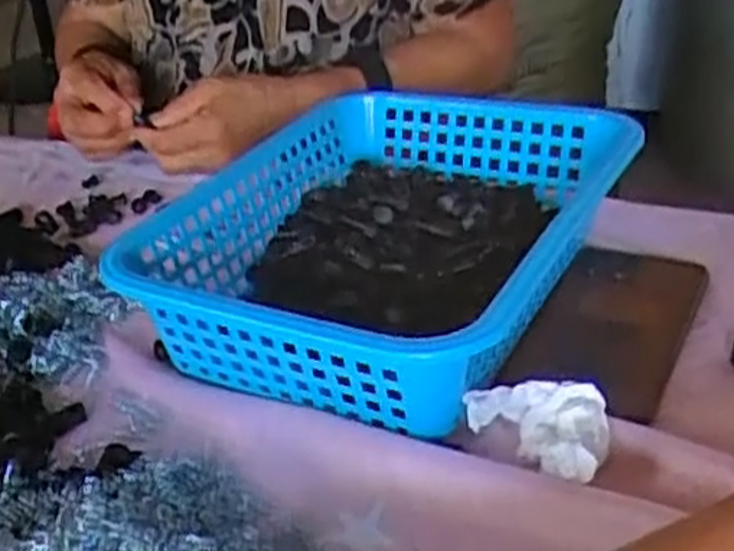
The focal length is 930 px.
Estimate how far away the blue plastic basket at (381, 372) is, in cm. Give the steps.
Edges: (100, 260), (572, 260)
Physical span ~ 28.0 cm
Span in the image = 572 - 100 = 472 px
Depth = focal length * physical span / span in the image = 930 * 28.0 / 472 = 55.2 cm
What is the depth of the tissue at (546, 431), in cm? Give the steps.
Edges: (467, 427), (609, 427)
Physical span ~ 6.5 cm
Span in the image = 609 - 467 = 142 px
Depth = focal length * physical span / span in the image = 930 * 6.5 / 142 = 42.6 cm
